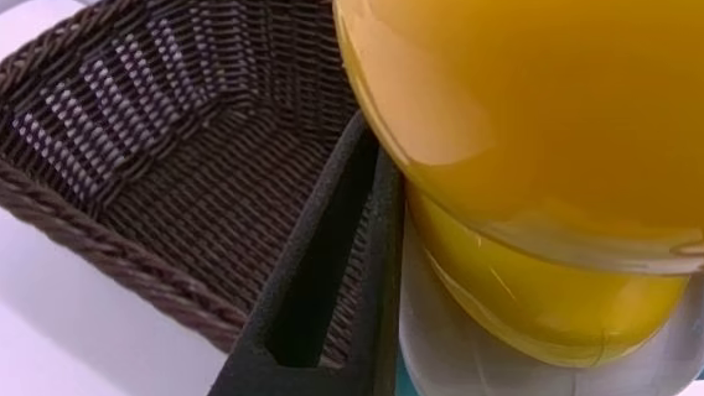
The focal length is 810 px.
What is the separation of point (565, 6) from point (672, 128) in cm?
1.3

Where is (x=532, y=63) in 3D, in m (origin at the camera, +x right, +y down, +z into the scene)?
(0.014, -0.010, 0.059)

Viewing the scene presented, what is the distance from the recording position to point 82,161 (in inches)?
18.77

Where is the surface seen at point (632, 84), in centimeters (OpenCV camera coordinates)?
(2.1, -0.8, 5.7)

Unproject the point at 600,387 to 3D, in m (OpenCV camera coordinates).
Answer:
(0.036, 0.027, 0.113)

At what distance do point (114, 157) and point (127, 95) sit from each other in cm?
3.7

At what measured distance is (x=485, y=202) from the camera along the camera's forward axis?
0.237 feet

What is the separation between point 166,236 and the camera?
0.469 meters

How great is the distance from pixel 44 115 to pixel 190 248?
0.340 ft

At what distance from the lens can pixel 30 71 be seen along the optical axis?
1.444 ft

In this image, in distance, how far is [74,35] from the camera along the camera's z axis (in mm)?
453

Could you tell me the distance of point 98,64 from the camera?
47.0 centimetres

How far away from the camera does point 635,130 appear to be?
59 mm

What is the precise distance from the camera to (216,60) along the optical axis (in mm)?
521

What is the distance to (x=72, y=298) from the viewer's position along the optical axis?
46.3 centimetres
